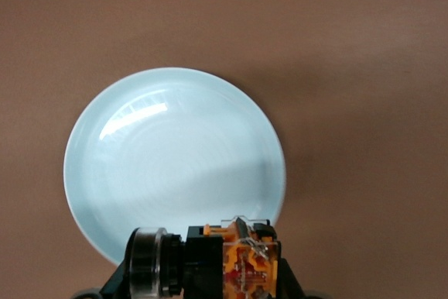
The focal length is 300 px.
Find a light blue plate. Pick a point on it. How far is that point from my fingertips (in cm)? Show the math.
Where the fingertips would meet: at (205, 279), depth: about 16.4 cm
Light blue plate: at (171, 150), depth: about 26.4 cm
Forward = object depth - fingertip depth = 26.4 - 16.4 = 10.0 cm
Right of the fingertips: about -3.6 cm
Down from the fingertips: about -7.6 cm
Distance = sqrt(forward^2 + right^2 + down^2) = sqrt(10.0^2 + (-3.6)^2 + (-7.6)^2) = 13.1 cm
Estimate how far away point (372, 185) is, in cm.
28.5
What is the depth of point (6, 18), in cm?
23.9
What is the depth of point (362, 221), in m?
0.292
